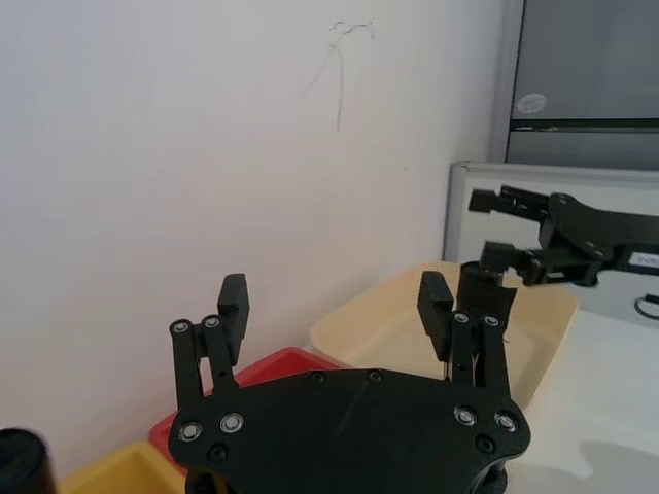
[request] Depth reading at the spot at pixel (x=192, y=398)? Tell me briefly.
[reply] The depth at the spot at pixel (x=192, y=398) is 133 millimeters.
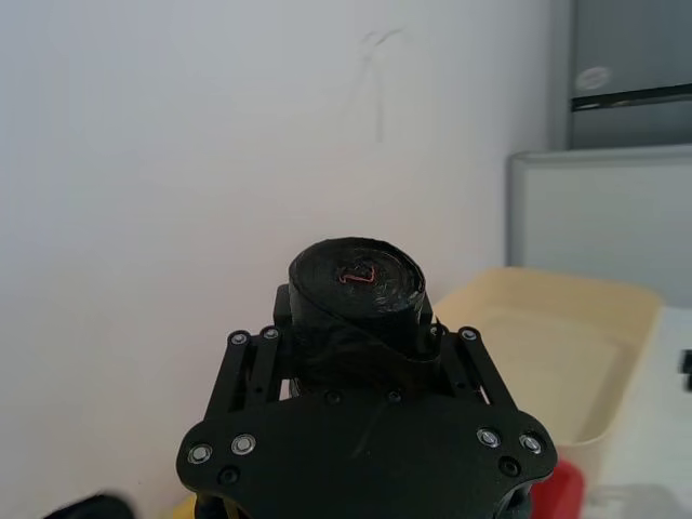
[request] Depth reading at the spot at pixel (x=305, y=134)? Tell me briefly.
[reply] The depth at the spot at pixel (x=305, y=134) is 441 millimeters.
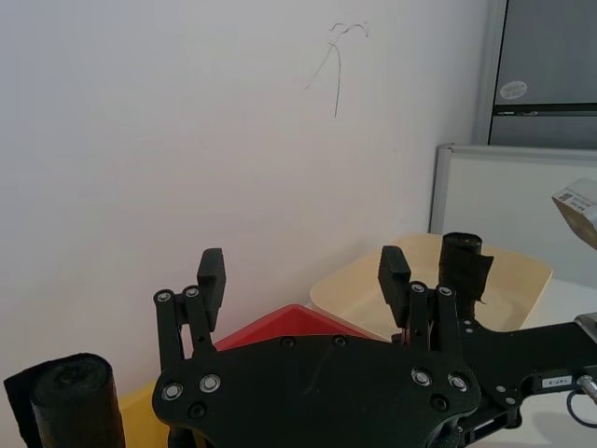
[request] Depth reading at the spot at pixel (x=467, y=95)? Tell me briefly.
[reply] The depth at the spot at pixel (x=467, y=95) is 1089 millimeters.
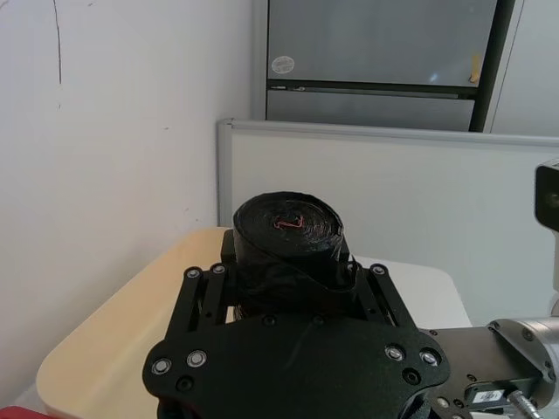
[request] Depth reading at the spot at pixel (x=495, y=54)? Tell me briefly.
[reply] The depth at the spot at pixel (x=495, y=54) is 1082 millimeters.
